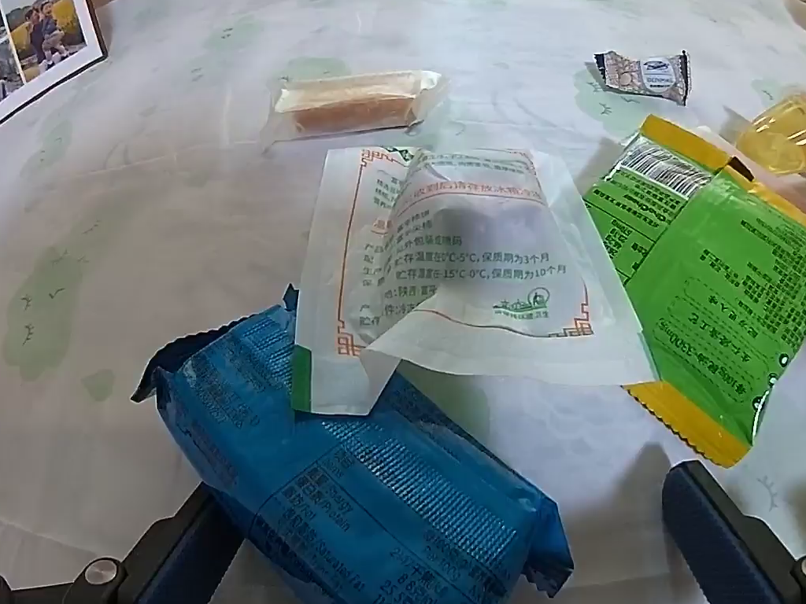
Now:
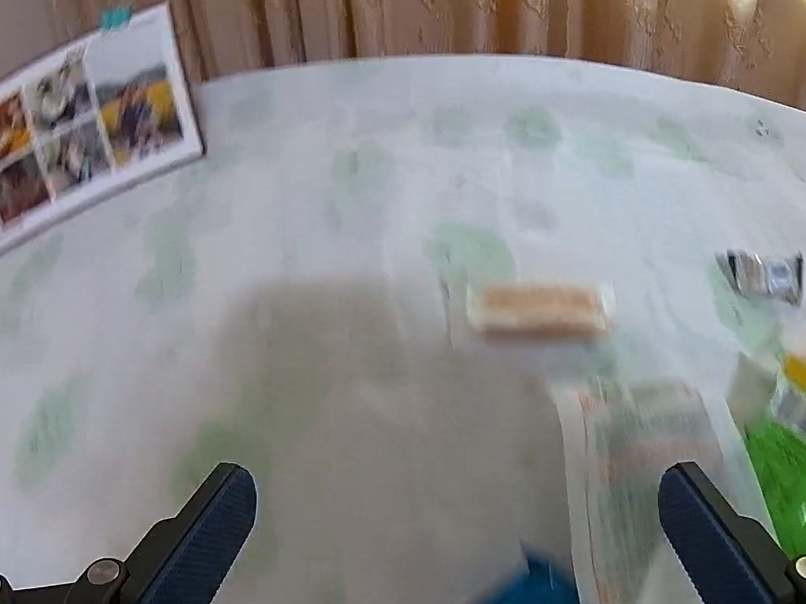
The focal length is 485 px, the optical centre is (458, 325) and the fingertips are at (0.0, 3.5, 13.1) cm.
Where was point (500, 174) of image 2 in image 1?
[361, 18]
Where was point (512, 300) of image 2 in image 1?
[320, 89]
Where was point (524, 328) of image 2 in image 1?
[330, 110]
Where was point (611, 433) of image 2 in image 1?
[400, 186]
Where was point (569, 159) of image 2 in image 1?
[438, 0]
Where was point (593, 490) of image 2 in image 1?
[359, 234]
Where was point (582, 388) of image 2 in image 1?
[374, 148]
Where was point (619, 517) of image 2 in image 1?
[384, 260]
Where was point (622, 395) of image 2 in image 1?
[428, 158]
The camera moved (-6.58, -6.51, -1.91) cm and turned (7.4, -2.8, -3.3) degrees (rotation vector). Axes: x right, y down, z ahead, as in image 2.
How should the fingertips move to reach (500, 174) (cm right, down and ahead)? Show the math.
Same point in image 1: (361, 18)
Lens distortion: too large to triangulate
Depth by eye: about 30.9 cm
Right of the camera: about 2.8 cm
Down from the camera: about -10.0 cm
Offset = (right, down, depth) - fingertips = (2.8, -10.0, 30.9) - (0.0, 3.5, 13.1) = (2.8, -13.5, 17.8) cm
Between the fingers? no
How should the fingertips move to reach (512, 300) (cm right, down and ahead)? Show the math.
Same point in image 1: (320, 89)
Lens distortion: large, but it has little effect on this depth
Corrected for the turn = (320, 89) rotated by (-7.4, 2.8, 3.3) degrees = (363, 158)
Shift in x = 363 - 512 = -149 px
Pixels from centre = 363 - 458 = -95 px
Depth = (focal length * move right - pixels from centre * move ahead) / shift = (485 * (-6.58) - (-95) * (-1.91)) / (-149) = (-3191.3 - 181.45) / (-149) = -3372.75 / (-149) = 22.6 cm
Right of the camera = (x - centre x) * depth / focal length = (512 - 458) * 22.6 / 485 = 2.5 cm
Down from the camera = (y - centre y) * depth / focal length = (300 - 325) * 22.6 / 485 = -1.2 cm
Offset = (right, down, depth) - fingertips = (2.5, -1.2, 22.6) - (0.0, 3.5, 13.1) = (2.5, -4.7, 9.5) cm
Between the fingers? no
